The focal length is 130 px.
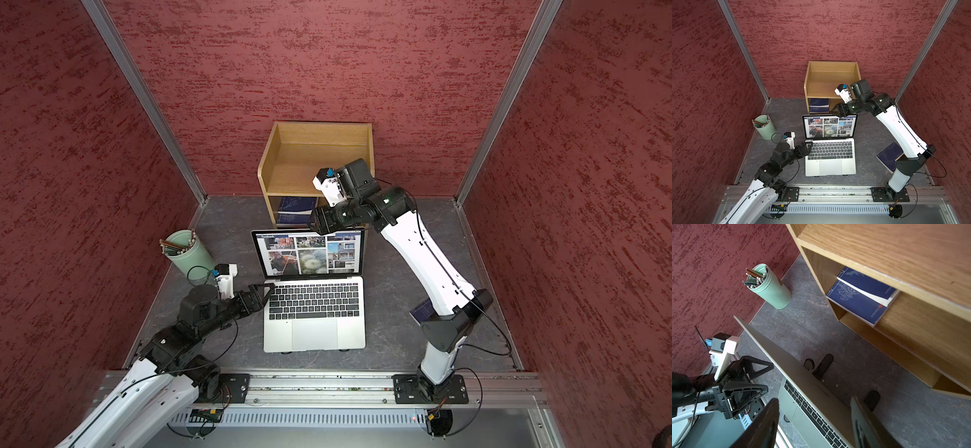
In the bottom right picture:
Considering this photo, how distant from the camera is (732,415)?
24.1 cm

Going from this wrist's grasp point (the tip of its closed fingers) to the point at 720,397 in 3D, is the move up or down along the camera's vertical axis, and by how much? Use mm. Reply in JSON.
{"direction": "down", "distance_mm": 67}

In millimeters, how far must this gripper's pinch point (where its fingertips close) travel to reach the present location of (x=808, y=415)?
317

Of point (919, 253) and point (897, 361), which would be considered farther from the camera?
point (897, 361)

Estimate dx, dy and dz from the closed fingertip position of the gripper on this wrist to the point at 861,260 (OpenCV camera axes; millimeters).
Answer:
(48, -124, 39)

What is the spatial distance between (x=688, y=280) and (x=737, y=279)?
16.7 cm

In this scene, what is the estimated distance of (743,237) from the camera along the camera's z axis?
48.1 centimetres

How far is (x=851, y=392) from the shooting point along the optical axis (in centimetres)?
40.7

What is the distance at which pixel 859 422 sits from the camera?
7.9 cm

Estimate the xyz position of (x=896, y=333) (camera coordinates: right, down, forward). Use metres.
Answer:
(0.142, -0.005, 0.249)

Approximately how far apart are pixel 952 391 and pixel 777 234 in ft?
2.546

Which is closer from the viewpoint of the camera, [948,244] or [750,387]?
[948,244]

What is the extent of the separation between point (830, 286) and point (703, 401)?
38.6 centimetres

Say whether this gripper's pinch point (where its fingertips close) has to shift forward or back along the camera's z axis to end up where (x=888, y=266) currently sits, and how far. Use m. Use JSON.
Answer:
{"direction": "forward", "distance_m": 0.028}

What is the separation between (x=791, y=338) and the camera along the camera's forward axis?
52.9 centimetres

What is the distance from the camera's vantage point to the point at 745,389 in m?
0.254

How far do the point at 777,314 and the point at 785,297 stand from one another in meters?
0.086

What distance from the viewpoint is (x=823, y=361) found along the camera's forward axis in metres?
0.454

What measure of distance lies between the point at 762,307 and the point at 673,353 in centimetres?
41.7

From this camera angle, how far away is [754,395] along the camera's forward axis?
0.262 metres

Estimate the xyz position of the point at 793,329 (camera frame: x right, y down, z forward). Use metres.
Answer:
(-0.125, -0.027, 0.538)

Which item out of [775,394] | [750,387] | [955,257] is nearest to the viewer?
[955,257]

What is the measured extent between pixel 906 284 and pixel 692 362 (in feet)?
2.856

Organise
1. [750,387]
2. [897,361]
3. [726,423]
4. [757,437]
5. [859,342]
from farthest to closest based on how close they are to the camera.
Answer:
[726,423], [859,342], [897,361], [750,387], [757,437]

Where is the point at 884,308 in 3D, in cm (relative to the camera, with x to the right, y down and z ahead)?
(12.2, -5.0, 25.3)

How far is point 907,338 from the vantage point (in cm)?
24.2
